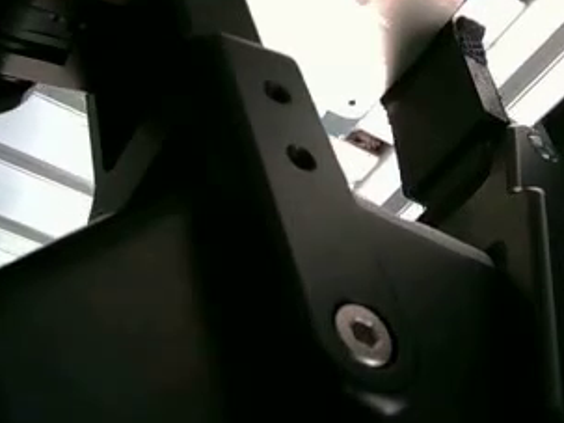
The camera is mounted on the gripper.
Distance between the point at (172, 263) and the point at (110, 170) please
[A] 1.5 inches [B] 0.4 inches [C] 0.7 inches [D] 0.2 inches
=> A
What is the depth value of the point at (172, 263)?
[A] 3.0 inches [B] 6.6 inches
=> A
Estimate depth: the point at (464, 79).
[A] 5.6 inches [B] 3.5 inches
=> A
